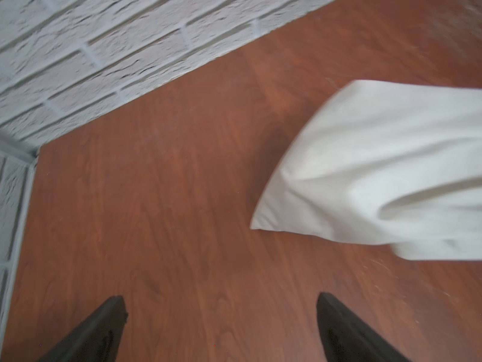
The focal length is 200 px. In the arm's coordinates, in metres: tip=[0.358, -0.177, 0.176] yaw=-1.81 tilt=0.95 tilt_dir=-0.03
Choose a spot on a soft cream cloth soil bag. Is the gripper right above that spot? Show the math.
Soft cream cloth soil bag: at (395, 170)
Spot straight below the gripper: (261, 294)
Gap right in the image ~ 0.127 m
Gap up in the image ~ 0.087 m
Image right, in the arm's axes = (cos(yaw), sin(yaw)) = (cos(-1.81), sin(-1.81)) = (-0.237, -0.972)
Image up, in the arm's axes = (-sin(yaw), cos(yaw)) = (0.972, -0.237)
Move = gap right * image right + gap up * image up = 0.127 * (-0.237, -0.972) + 0.087 * (0.972, -0.237) = (0.054, -0.144) m
Goal = tip + move = (0.358, -0.177) + (0.054, -0.144) = (0.412, -0.321) m
Length of the move = sqrt(0.054**2 + (-0.144)**2) = 0.154 m
Lined up (within 0.02 m)? 0.154 >= 0.02, so no
